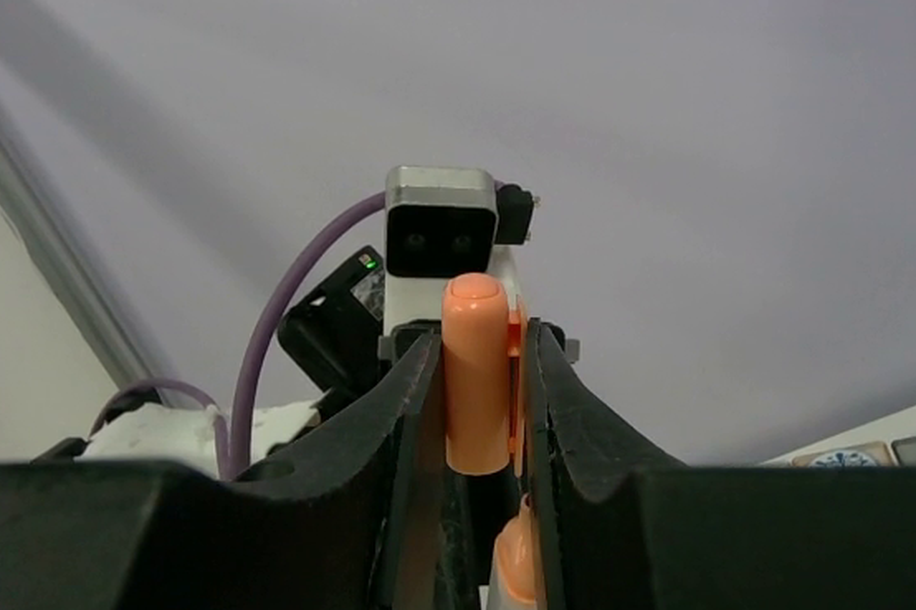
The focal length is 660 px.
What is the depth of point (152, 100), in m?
0.611
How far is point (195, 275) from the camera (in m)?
0.662
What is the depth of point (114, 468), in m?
0.035
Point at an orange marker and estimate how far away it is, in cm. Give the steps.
Pixel: (477, 300)
Endpoints: (474, 273), (478, 473)
Span in pixels = √((478 − 474)² + (473 − 273)²) = 200 px
True span ≈ 4.3 cm
Depth = focal length × true span / span in pixels = 660 × 4.3 / 200 = 14.2 cm
